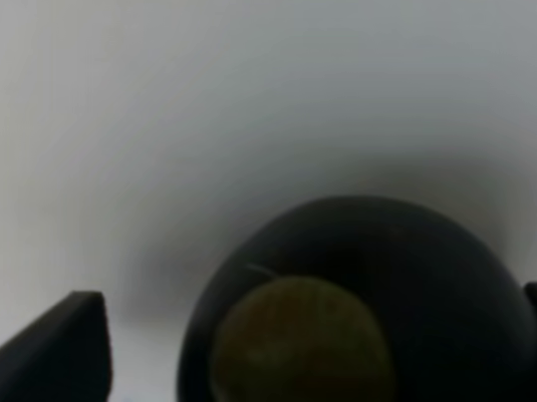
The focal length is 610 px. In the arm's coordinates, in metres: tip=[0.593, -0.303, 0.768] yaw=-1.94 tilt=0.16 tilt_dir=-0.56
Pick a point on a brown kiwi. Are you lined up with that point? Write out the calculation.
Brown kiwi: at (324, 351)
Spot straight below the gripper: (309, 315)
Offset right in the image ≈ 0.001 m
Offset up in the image ≈ 0.007 m (as if seen from straight overhead; perspective puts the point's pixel below the landing spot)
Image right, in the arm's axes = (cos(yaw), sin(yaw)) = (cos(-1.94), sin(-1.94)) = (-0.361, -0.933)
Image up, in the arm's axes = (-sin(yaw), cos(yaw)) = (0.933, -0.361)
Move = offset right × image right + offset up × image up = 0.001 × (-0.361, -0.933) + 0.007 × (0.933, -0.361) = (0.006, -0.003) m
Target = tip + move = (0.593, -0.303) + (0.006, -0.003) = (0.599, -0.306) m
Length of the move = √(0.006² + (-0.003)²) = 0.007 m
Lined up (within 0.02 m)? 0.007 < 0.02, so yes
